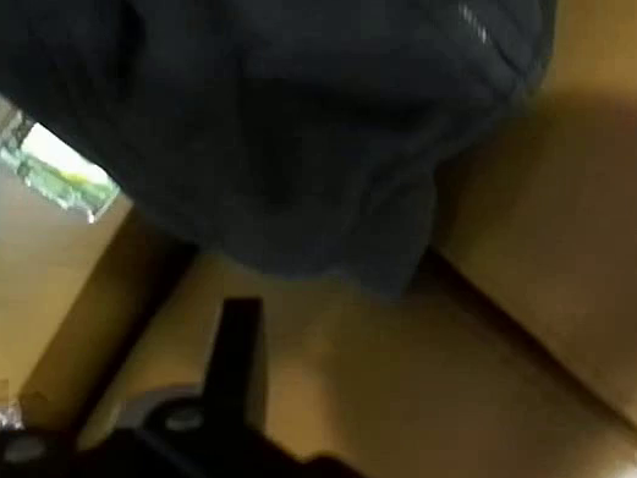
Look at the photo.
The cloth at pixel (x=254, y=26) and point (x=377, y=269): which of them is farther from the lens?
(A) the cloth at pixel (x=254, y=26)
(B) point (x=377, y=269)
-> (B) point (x=377, y=269)
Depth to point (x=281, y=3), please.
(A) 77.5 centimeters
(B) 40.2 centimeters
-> (B) 40.2 centimeters
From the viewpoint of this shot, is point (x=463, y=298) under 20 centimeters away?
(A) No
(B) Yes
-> (A) No
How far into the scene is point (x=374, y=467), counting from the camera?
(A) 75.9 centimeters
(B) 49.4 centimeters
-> (B) 49.4 centimeters
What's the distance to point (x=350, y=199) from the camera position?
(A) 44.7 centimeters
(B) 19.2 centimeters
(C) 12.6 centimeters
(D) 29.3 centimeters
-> (A) 44.7 centimeters
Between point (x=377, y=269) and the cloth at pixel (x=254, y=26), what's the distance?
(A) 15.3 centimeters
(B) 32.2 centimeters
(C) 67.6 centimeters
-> (A) 15.3 centimeters
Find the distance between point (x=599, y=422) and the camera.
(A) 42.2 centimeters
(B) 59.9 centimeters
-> (A) 42.2 centimeters
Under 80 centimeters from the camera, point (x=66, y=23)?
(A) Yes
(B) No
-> (A) Yes
